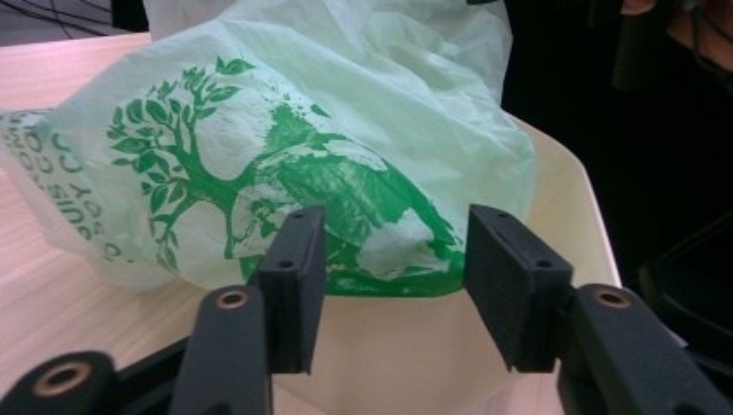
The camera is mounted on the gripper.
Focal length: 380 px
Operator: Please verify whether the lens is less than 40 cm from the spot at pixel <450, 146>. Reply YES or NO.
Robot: YES
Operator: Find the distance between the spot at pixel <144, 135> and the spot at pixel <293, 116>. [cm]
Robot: 5.1 cm
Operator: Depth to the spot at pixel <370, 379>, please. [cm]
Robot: 18.1 cm
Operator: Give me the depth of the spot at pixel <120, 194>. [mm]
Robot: 135 mm
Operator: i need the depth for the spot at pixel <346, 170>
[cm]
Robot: 10.1 cm
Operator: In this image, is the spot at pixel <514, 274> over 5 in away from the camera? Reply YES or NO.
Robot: NO
